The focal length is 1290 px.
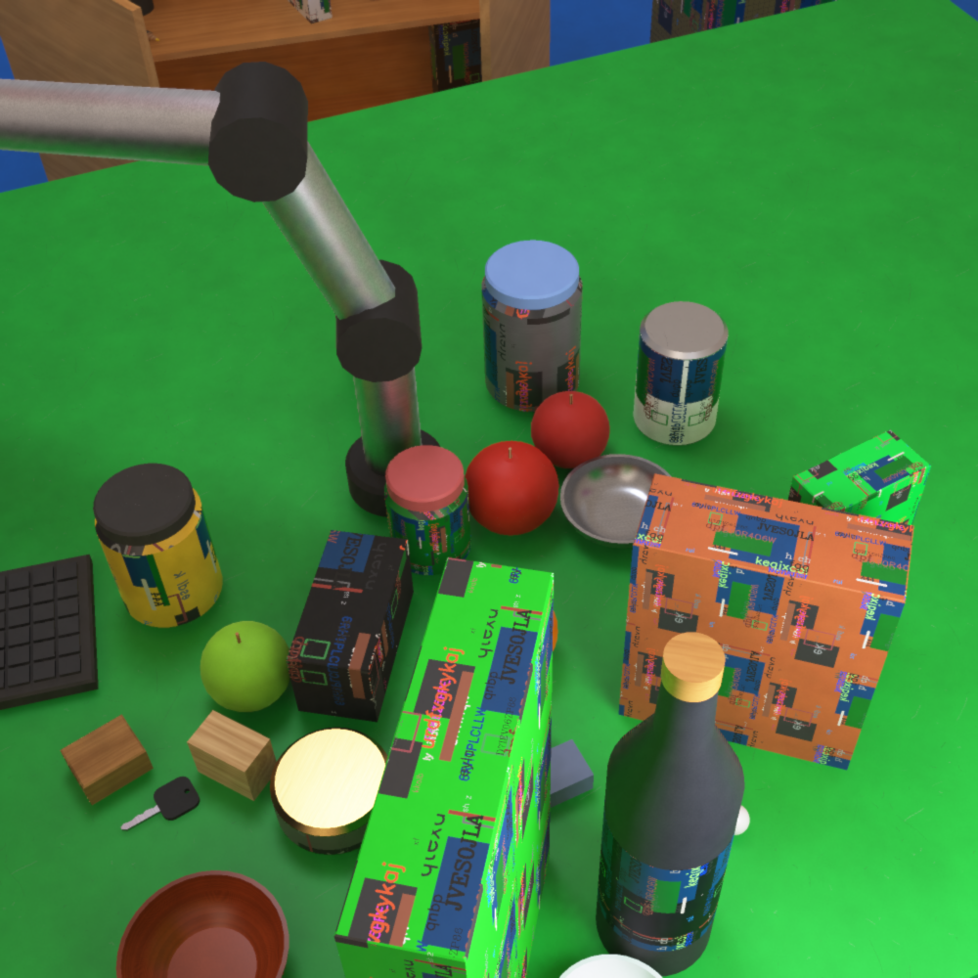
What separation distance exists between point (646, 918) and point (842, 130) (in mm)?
1022

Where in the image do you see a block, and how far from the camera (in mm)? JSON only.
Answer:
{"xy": [107, 759], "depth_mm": 916}

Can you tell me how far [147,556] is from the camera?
3.130 ft

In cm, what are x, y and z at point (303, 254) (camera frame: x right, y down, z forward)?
(-13.1, -16.6, 91.1)

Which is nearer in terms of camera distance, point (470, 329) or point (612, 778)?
point (612, 778)

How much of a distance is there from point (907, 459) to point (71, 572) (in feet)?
2.14

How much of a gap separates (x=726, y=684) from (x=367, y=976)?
0.41 meters

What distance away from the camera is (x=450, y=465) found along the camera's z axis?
3.305 ft

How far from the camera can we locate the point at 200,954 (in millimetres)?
841

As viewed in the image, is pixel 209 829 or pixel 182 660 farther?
pixel 182 660

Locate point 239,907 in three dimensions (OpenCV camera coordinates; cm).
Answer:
(-16.5, 27.7, 85.2)

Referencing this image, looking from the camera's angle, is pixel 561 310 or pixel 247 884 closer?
pixel 247 884

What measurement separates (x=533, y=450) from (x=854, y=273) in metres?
0.46

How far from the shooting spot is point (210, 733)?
912 mm

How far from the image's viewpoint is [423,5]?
2.23 meters

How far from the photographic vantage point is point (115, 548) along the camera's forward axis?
0.95m

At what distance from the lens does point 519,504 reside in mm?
1031

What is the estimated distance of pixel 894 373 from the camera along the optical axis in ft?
3.94
